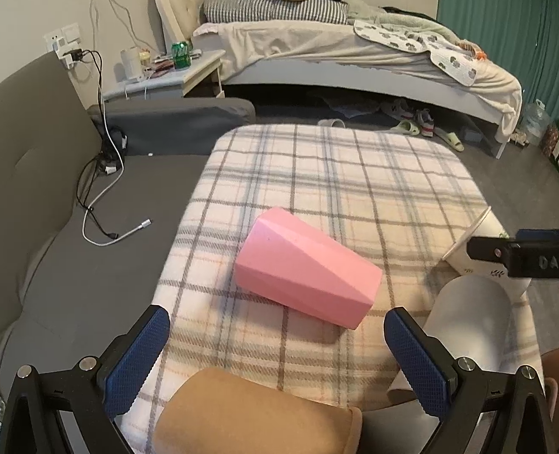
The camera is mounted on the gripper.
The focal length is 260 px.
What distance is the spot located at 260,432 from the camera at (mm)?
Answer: 87
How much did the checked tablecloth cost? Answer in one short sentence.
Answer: The photo can't show what the tablecloth cost.
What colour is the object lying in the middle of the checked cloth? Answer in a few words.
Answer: Light pink
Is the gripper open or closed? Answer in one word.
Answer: Open
